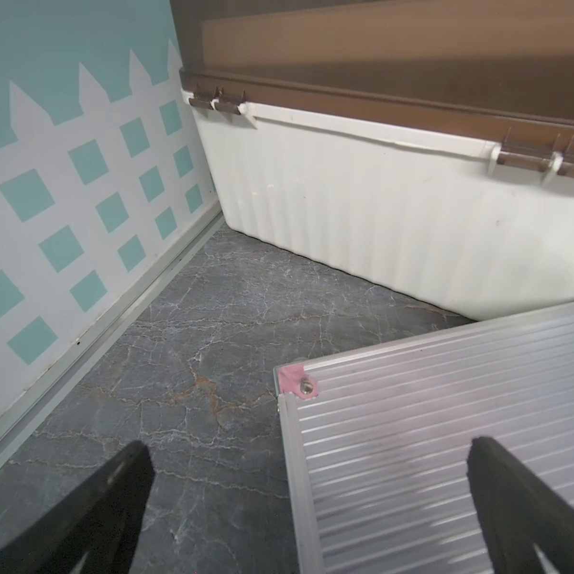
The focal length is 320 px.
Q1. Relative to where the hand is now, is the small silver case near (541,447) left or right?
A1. right

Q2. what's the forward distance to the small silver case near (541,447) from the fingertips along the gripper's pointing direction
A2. ~2.5 centimetres

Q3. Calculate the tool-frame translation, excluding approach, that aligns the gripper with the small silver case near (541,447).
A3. 9.5 centimetres to the right; 2.8 centimetres down

